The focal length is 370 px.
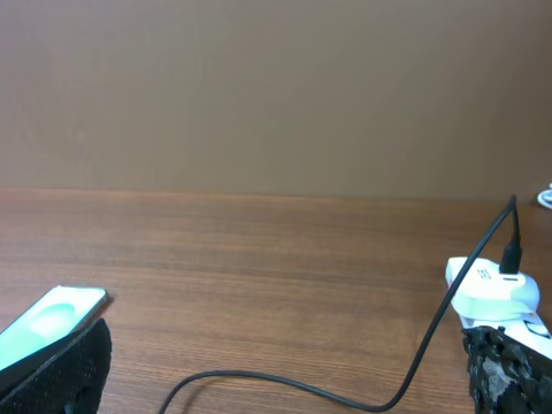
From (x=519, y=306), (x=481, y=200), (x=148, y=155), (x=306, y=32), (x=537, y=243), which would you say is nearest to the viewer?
(x=519, y=306)

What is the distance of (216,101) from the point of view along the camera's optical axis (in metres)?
0.60

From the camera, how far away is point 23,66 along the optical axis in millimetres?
631

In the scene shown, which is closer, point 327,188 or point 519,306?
point 519,306

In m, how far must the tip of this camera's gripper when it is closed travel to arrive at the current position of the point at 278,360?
0.25

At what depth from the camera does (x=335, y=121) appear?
23.21 inches

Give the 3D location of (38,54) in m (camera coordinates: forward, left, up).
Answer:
(0.618, 0.386, 0.249)

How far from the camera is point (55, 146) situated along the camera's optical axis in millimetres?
687

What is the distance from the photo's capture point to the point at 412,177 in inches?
24.01

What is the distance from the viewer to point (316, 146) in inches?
24.09

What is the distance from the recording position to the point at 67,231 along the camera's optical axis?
55.9 cm

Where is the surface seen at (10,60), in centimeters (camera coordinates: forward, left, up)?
(62.9, 43.8, 24.3)

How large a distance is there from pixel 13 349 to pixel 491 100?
65.8cm

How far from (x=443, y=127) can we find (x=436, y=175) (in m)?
0.08

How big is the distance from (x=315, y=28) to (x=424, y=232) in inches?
13.12

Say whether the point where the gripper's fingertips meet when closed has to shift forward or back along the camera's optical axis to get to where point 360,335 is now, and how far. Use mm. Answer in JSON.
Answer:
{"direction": "forward", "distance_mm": 252}

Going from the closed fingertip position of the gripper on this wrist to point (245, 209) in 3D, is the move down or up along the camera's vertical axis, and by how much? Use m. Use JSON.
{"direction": "up", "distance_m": 0.030}

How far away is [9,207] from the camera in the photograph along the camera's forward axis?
0.65 meters

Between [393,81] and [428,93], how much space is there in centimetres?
5.6

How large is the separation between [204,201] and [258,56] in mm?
251

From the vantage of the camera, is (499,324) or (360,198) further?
(360,198)

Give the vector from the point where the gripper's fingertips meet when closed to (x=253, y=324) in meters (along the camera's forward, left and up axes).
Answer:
(0.271, 0.025, -0.081)

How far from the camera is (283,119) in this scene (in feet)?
1.97

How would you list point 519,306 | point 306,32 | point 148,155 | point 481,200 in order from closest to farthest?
point 519,306 < point 306,32 < point 481,200 < point 148,155

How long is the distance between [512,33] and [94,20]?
61.4cm

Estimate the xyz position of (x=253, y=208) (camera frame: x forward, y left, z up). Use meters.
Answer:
(0.606, 0.035, -0.003)
